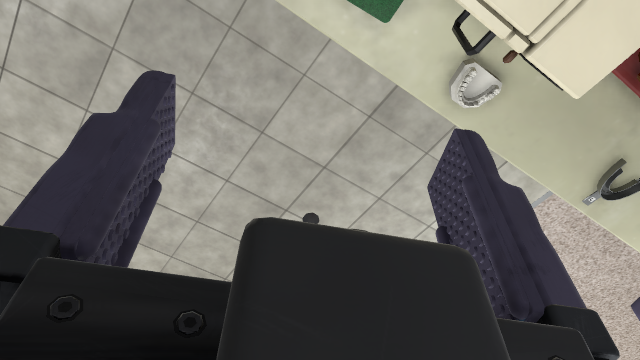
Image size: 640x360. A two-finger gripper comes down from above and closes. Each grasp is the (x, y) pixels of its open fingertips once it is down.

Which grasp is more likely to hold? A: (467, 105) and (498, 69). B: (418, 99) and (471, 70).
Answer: A

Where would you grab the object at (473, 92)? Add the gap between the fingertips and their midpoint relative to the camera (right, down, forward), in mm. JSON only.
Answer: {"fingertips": [[445, 99], [499, 69]], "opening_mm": 90, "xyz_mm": [239, -150, 699]}

